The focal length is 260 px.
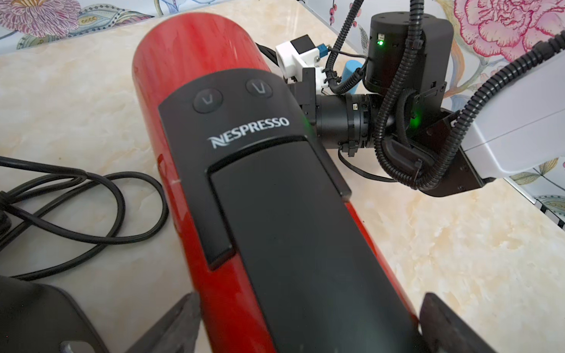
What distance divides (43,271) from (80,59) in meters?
0.27

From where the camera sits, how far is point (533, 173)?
398 mm

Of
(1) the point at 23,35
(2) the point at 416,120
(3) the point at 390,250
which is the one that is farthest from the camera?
(1) the point at 23,35

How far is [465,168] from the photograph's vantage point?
0.18 meters

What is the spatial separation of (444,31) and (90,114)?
396 mm

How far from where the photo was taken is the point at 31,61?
1.217 feet

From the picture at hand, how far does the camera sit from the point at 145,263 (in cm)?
27.1

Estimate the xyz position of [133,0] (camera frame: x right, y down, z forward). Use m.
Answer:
(-0.242, -0.272, 0.442)

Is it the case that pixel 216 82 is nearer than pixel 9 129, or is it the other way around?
pixel 216 82

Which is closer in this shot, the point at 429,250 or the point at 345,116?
the point at 345,116

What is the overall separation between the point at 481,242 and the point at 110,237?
430mm

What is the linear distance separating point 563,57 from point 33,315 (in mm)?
357

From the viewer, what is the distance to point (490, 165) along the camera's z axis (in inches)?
6.52

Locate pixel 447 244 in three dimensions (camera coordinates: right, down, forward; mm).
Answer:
(210, 80, 308)

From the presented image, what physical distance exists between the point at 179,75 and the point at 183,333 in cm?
10.3

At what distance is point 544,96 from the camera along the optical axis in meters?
0.13

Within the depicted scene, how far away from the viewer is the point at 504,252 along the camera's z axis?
1.021 ft

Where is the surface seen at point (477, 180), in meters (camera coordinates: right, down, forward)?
(0.146, 0.003, 0.176)

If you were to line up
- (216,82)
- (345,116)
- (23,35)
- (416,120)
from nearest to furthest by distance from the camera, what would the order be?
(216,82) < (416,120) < (345,116) < (23,35)

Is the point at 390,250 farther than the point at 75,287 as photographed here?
Yes

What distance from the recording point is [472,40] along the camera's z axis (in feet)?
1.24

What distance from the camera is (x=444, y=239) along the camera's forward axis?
1.022ft

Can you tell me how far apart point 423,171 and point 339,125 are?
9.2 cm
